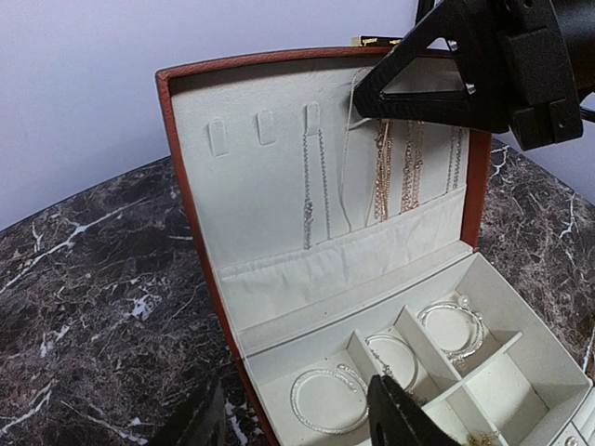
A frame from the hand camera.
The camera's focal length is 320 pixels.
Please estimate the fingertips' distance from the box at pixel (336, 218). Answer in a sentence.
It's 0.125 m.

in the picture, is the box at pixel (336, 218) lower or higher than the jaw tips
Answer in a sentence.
The box at pixel (336, 218) is higher in the picture.

